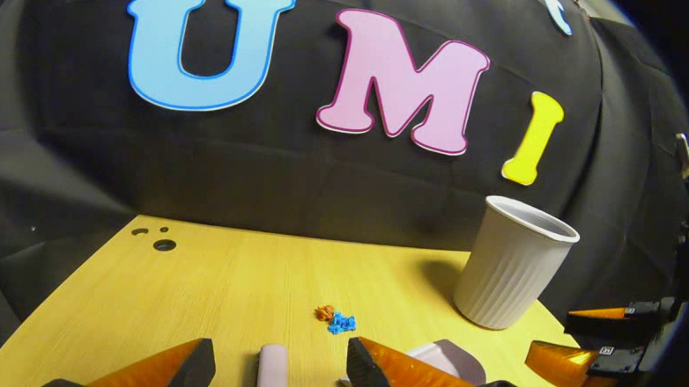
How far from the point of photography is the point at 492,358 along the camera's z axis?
0.40 metres

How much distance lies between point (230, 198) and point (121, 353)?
0.43m

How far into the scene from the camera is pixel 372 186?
2.115ft

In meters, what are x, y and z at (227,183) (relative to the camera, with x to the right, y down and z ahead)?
(-0.251, -0.028, 0.574)

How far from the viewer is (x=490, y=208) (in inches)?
19.74

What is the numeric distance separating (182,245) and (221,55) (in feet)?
1.52

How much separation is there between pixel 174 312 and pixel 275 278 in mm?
212

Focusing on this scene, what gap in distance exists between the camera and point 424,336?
1.449ft

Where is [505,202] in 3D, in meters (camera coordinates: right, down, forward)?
(0.372, 0.014, 0.570)

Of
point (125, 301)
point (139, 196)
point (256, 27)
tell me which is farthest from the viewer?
point (139, 196)

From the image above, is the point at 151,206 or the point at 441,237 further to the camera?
the point at 441,237

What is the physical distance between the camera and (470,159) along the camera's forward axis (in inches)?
25.77

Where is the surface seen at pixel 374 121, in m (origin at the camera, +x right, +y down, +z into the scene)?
(0.065, -0.166, 0.561)

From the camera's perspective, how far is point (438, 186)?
67.6 centimetres

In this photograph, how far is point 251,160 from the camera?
1.841ft

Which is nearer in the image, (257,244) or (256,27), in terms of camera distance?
(256,27)

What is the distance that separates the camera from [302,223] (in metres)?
0.66

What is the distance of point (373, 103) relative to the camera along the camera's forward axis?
1.768ft

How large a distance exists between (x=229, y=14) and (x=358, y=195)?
1.700 ft

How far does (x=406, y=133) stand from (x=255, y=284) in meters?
0.47

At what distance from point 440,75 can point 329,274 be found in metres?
0.54

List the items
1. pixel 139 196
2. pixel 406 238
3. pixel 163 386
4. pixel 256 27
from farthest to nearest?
pixel 406 238
pixel 139 196
pixel 256 27
pixel 163 386
